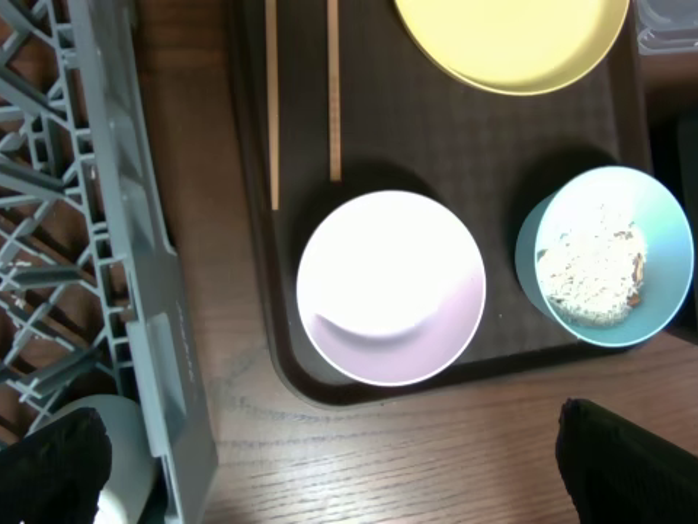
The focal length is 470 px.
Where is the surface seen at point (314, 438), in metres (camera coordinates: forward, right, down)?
(0.334, -0.025, 0.125)

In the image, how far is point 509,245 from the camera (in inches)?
14.18

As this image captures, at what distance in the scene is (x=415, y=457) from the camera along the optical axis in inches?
13.69

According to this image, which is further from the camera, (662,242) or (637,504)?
(662,242)

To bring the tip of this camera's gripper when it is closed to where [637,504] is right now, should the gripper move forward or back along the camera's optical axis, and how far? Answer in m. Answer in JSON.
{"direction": "back", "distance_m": 0.026}

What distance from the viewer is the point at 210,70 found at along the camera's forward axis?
319mm

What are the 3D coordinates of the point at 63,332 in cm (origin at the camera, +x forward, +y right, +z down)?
(29.5, -18.5, 4.6)

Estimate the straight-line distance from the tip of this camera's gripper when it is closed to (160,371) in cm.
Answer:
16.5

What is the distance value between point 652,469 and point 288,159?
291mm

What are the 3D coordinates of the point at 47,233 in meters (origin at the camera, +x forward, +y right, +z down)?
(0.294, -0.195, -0.018)

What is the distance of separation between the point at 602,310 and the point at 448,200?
138 millimetres

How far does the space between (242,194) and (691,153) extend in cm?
35.7

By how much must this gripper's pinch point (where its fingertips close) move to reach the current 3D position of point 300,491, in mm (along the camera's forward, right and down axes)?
(237, -29, 128)

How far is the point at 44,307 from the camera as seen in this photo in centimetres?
28.9

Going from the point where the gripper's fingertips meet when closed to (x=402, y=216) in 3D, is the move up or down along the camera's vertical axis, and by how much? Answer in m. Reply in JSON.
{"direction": "up", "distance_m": 0.064}

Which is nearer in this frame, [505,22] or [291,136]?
[291,136]

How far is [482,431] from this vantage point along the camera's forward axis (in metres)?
0.358

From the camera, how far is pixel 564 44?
0.362 meters

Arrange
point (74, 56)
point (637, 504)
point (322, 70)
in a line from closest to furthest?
point (637, 504) < point (74, 56) < point (322, 70)

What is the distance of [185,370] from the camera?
0.907 feet

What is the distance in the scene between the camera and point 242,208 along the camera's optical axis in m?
0.324

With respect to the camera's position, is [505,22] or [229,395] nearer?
[229,395]

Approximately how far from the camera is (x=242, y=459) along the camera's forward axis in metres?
0.324

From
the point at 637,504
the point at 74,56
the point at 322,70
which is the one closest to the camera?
the point at 637,504

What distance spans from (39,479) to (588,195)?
0.370m

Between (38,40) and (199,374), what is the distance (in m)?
0.241

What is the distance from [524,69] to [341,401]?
27.8 centimetres
